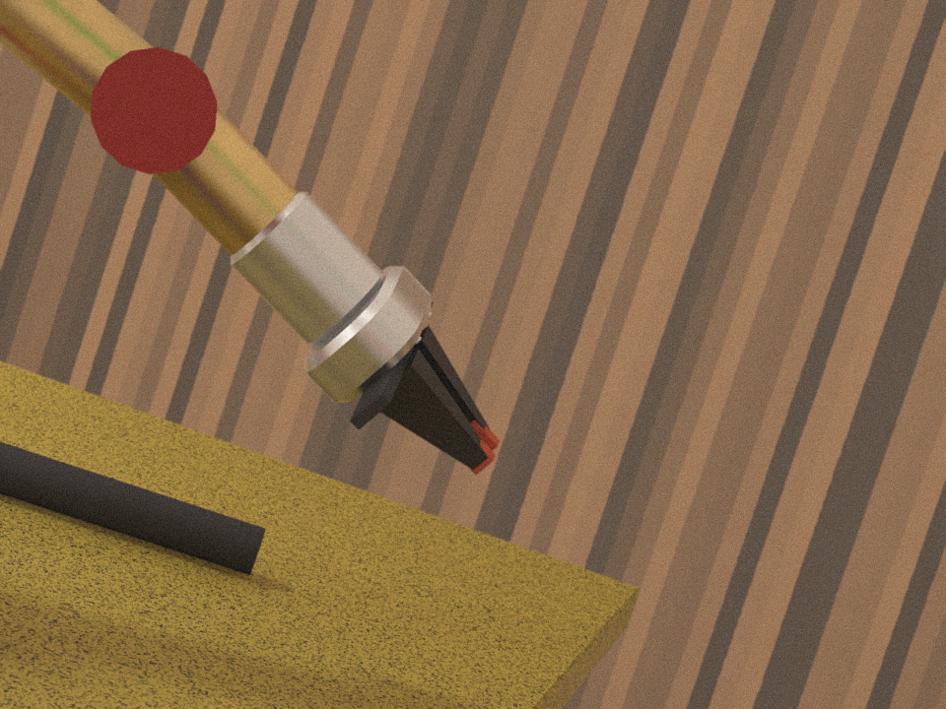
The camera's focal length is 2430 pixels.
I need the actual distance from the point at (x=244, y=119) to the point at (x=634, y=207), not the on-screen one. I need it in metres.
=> 0.67 m
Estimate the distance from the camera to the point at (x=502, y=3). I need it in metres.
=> 3.76 m
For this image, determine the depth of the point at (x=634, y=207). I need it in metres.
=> 3.67 m
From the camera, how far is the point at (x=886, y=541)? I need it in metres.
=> 3.52 m
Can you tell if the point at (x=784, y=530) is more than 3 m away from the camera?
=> Yes
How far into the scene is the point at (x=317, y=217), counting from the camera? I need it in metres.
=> 1.08 m
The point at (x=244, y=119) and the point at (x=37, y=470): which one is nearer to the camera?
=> The point at (x=37, y=470)
